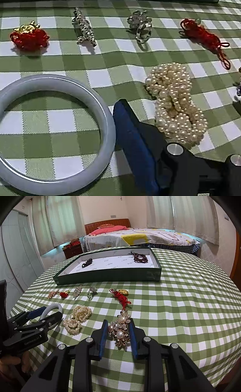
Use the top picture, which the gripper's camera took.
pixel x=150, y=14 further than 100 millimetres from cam yes
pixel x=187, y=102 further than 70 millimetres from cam yes
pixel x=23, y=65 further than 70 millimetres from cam yes
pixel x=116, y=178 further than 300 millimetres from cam no
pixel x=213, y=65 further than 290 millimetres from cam no
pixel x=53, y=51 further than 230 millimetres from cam no
